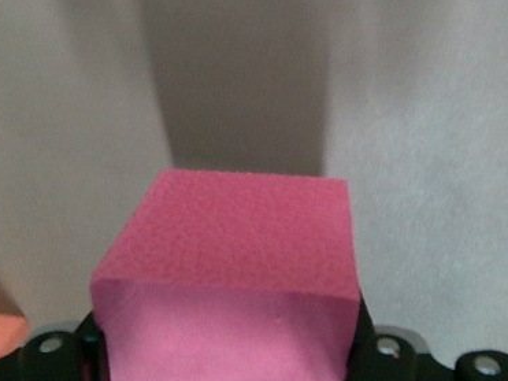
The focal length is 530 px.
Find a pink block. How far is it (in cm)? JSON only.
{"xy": [226, 285], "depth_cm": 11.3}
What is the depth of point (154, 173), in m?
0.228
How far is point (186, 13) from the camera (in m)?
0.202
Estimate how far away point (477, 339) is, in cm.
23.3
